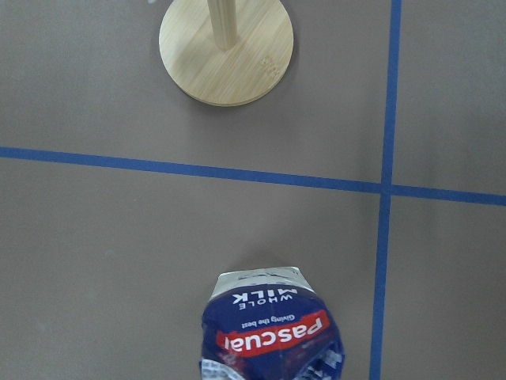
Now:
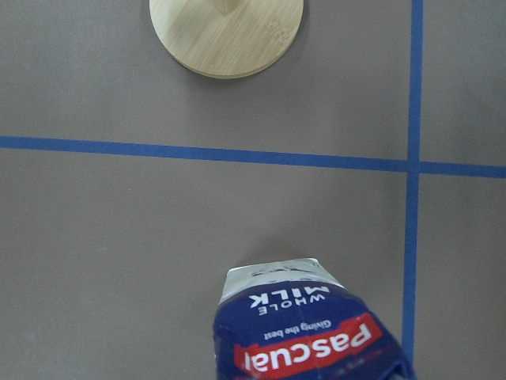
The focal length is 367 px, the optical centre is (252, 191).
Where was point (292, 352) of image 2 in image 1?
[262, 338]
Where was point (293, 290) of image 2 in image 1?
[269, 291]
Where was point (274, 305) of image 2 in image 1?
[252, 302]
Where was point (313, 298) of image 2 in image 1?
[283, 298]
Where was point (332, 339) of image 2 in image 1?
[294, 328]
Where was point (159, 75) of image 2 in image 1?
[165, 101]
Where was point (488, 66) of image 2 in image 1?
[454, 102]
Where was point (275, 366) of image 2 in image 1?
[248, 348]
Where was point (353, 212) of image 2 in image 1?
[331, 227]
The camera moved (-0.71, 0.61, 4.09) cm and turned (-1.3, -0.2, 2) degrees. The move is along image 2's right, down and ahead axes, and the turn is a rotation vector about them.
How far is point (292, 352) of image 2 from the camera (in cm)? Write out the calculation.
In image 1: (262, 338)
Lens distortion: small
With the camera's turn undone = (262, 338) rotated by (1.3, 0.2, -2) degrees = (268, 328)
Shift in x = 268 − 292 = -24 px
Pixels from centre = 268 − 252 = 16 px
Depth = (focal length × move right − pixels from centre × move ahead) ÷ shift = (367 × (-0.71) − 16 × 4.09) ÷ (-24) = (-260.57 − 65.44) ÷ (-24) = -326.01 ÷ (-24) = 13.6 cm
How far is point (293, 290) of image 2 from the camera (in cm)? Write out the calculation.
In image 1: (269, 291)
Lens distortion: small
With the camera's turn undone = (269, 291) rotated by (1.3, 0.2, -2) degrees = (273, 281)
Shift in x = 273 − 293 = -20 px
Pixels from centre = 273 − 252 = 21 px
Depth = (focal length × move right − pixels from centre × move ahead) ÷ shift = (367 × (-0.71) − 21 × 4.09) ÷ (-20) = (-260.57 − 85.89) ÷ (-20) = -346.46 ÷ (-20) = 17.3 cm
